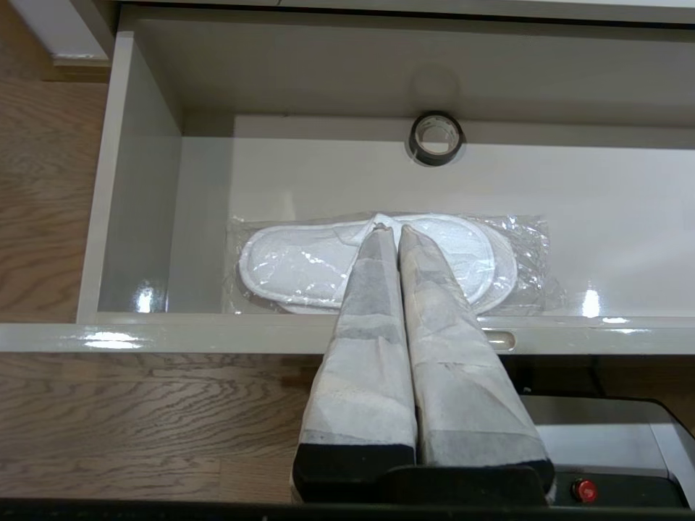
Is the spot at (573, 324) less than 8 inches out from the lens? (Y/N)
N

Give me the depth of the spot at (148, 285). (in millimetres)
479 millimetres

